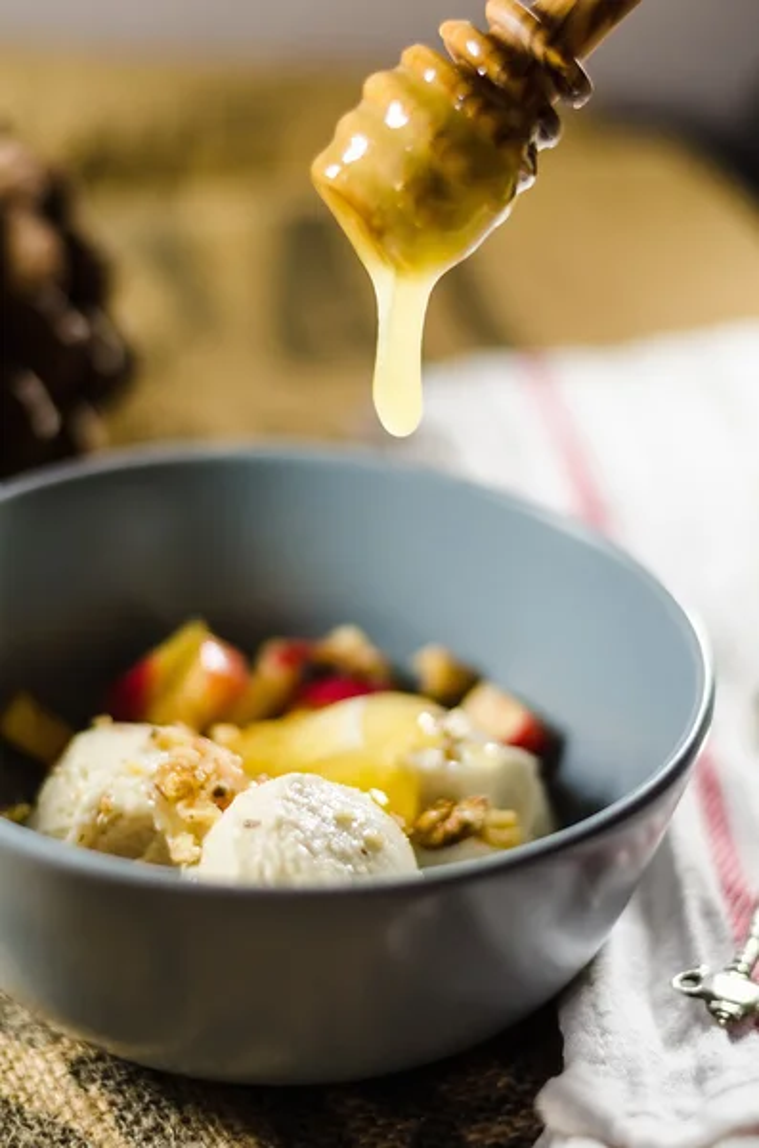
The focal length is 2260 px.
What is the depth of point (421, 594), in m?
0.56
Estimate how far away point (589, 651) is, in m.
0.52
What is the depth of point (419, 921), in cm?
40.7
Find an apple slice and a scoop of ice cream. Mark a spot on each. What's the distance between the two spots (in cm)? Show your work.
Apple slice: at (182, 682), depth: about 52.8 cm
Scoop of ice cream: at (304, 837), depth: about 43.7 cm
Gap across the image: about 4.1 cm
Depth gap = 52.8 - 43.7 = 9.1 cm
Distance = sqrt(gap across the image^2 + depth gap^2) = sqrt(4.1^2 + 9.1^2) = 10.0 cm
